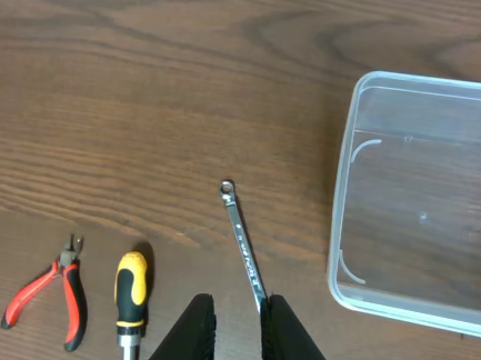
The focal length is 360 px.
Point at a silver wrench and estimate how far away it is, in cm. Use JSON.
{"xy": [227, 185], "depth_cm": 37.5}
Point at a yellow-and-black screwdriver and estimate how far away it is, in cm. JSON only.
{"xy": [130, 283], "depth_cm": 33.5}
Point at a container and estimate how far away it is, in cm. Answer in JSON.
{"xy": [461, 246], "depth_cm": 34.4}
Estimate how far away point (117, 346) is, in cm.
35.1
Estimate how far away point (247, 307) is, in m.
0.349
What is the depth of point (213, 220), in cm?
37.1
